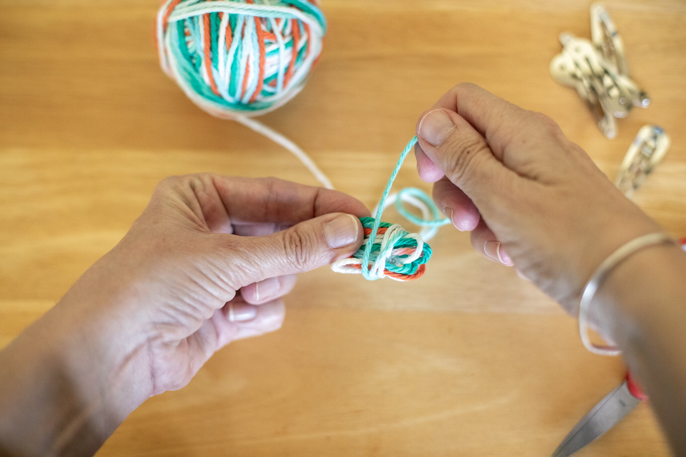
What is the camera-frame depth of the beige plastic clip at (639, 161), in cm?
40.1
